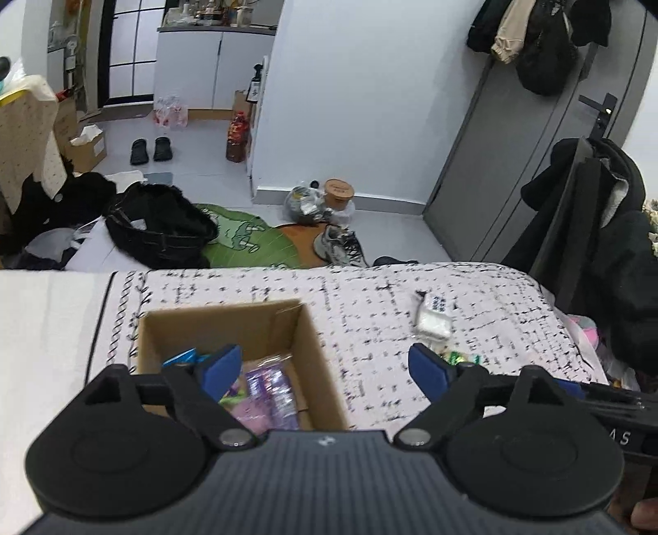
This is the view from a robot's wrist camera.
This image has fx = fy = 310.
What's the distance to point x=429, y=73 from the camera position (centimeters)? It's 107.8cm away.
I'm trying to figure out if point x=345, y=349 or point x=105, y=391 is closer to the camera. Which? Point x=105, y=391 is the nearer one.
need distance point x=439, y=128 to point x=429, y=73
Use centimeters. About 29.6cm.
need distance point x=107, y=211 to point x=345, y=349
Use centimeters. Best guess: 92.8cm.
